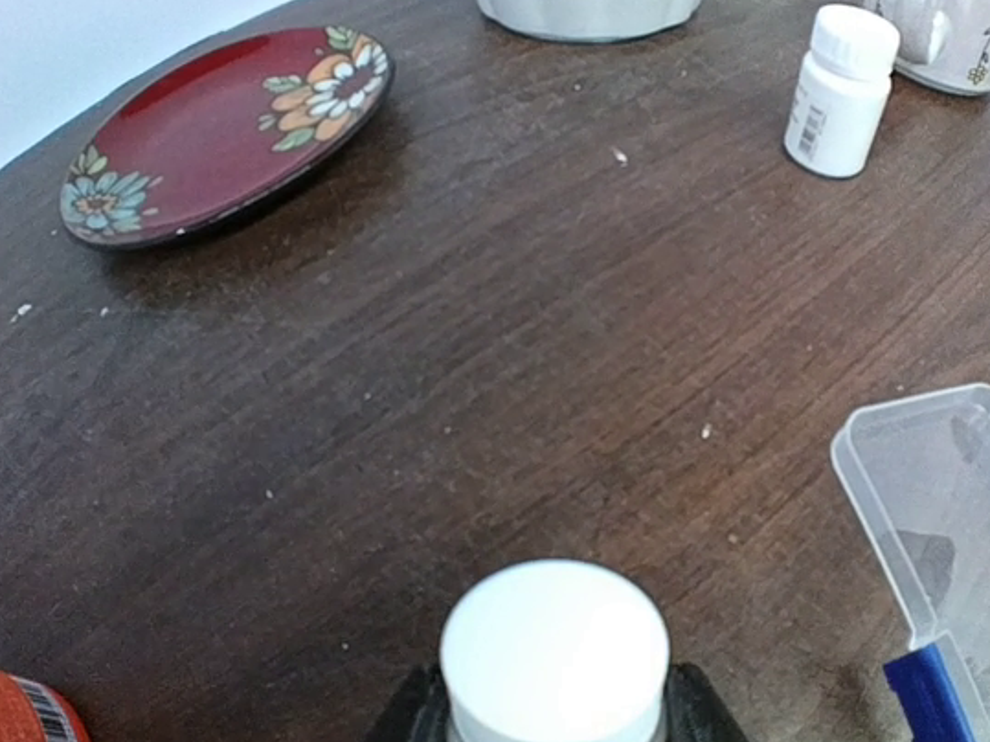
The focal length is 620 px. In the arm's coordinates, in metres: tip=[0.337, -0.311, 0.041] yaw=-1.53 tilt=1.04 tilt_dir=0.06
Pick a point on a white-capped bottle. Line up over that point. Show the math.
White-capped bottle: pixel (555, 671)
Spot straight below the gripper: (556, 697)
Error right in the image ≈ 0.002 m
Error up in the image ≈ 0.000 m
Image right, in the arm's axes = (cos(yaw), sin(yaw)) = (cos(-1.53), sin(-1.53)) = (0.041, -0.999)
Image up, in the arm's axes = (-sin(yaw), cos(yaw)) = (0.999, 0.041)
Move = error right · image right + error up · image up = 0.002 · (0.041, -0.999) + 0.000 · (0.999, 0.041) = (0.000, -0.002) m
Target = tip + move = (0.337, -0.311) + (0.000, -0.002) = (0.337, -0.313) m
Length of the move = √(0.000² + (-0.002)²) = 0.002 m
Already lined up (within 0.02 m)? 0.002 < 0.02, so yes
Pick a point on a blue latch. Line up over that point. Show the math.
Blue latch: pixel (932, 704)
Spot straight below the gripper: (556, 697)
Error right in the image ≈ 0.073 m
Error up in the image ≈ -0.009 m
Image right, in the arm's axes = (cos(yaw), sin(yaw)) = (cos(-1.53), sin(-1.53)) = (0.041, -0.999)
Image up, in the arm's axes = (-sin(yaw), cos(yaw)) = (0.999, 0.041)
Move = error right · image right + error up · image up = 0.073 · (0.041, -0.999) + (-0.009) · (0.999, 0.041) = (-0.006, -0.073) m
Target = tip + move = (0.337, -0.311) + (-0.006, -0.073) = (0.331, -0.384) m
Length of the move = √((-0.006)² + (-0.073)²) = 0.073 m
Already lined up (within 0.02 m)? 0.073 ≥ 0.02, so no
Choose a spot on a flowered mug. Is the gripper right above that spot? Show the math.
Flowered mug: pixel (965, 0)
Spot straight below the gripper: (556, 697)
Error right in the image ≈ 0.186 m
Error up in the image ≈ 0.242 m
Image right, in the arm's axes = (cos(yaw), sin(yaw)) = (cos(-1.53), sin(-1.53)) = (0.041, -0.999)
Image up, in the arm's axes = (-sin(yaw), cos(yaw)) = (0.999, 0.041)
Move = error right · image right + error up · image up = 0.186 · (0.041, -0.999) + 0.242 · (0.999, 0.041) = (0.249, -0.176) m
Target = tip + move = (0.337, -0.311) + (0.249, -0.176) = (0.586, -0.487) m
Length of the move = √(0.249² + (-0.176)²) = 0.305 m
Lined up (within 0.02 m)? 0.305 ≥ 0.02, so no
